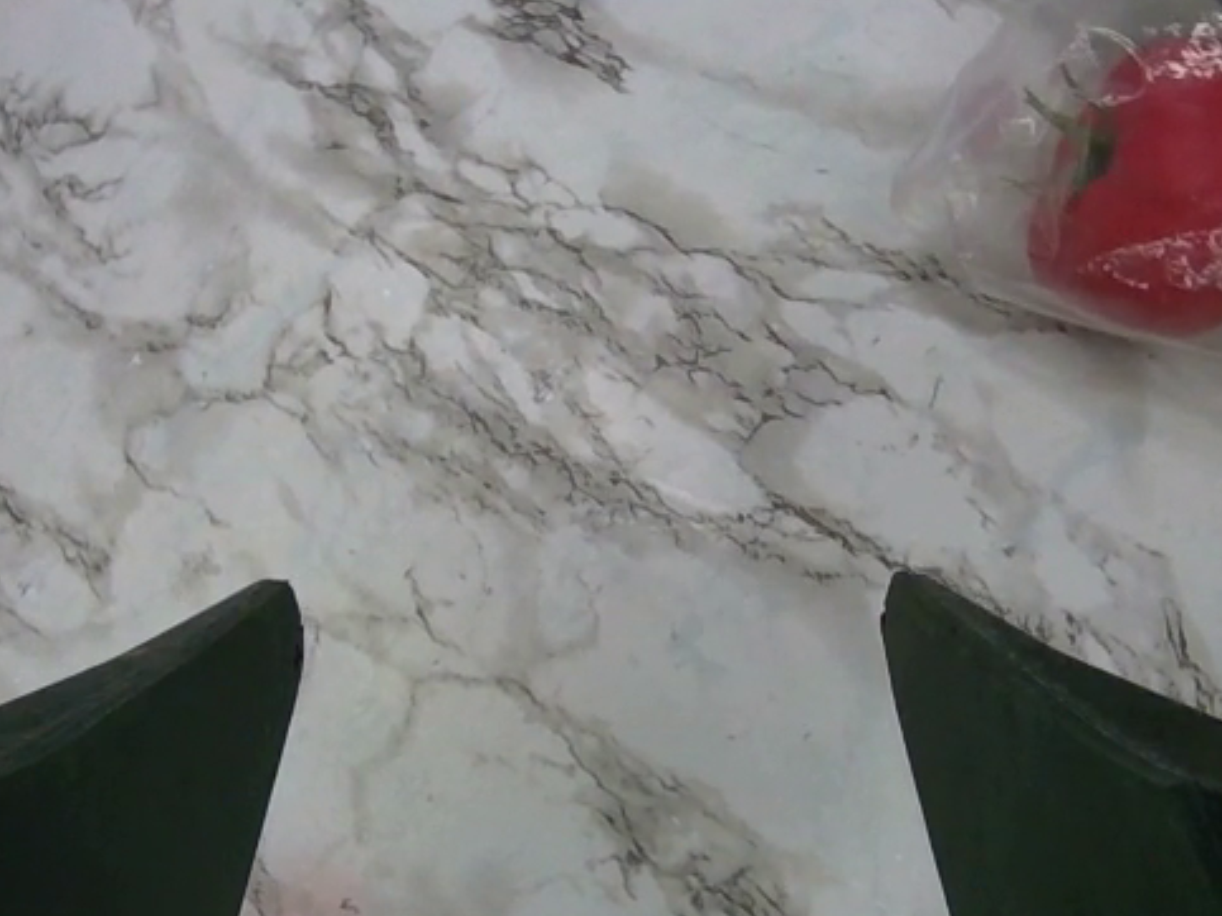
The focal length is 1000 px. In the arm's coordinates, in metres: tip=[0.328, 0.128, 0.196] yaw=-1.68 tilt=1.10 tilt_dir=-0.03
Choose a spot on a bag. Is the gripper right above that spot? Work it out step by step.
Bag: at (1182, 153)
Where the gripper would land: (695, 651)
Offset right in the picture ≈ 0.138 m
Offset up in the picture ≈ 0.123 m
Picture right, in the arm's axes = (cos(yaw), sin(yaw)) = (cos(-1.68), sin(-1.68)) = (-0.109, -0.994)
Picture up, in the arm's axes = (-sin(yaw), cos(yaw)) = (0.994, -0.109)
Move = offset right * picture right + offset up * picture up = 0.138 * (-0.109, -0.994) + 0.123 * (0.994, -0.109) = (0.107, -0.151) m
Target = tip + move = (0.328, 0.128) + (0.107, -0.151) = (0.435, -0.023) m
Distance to move = sqrt(0.107^2 + (-0.151)^2) = 0.185 m
Lined up (within 0.02 m)? 0.185 >= 0.02, so no
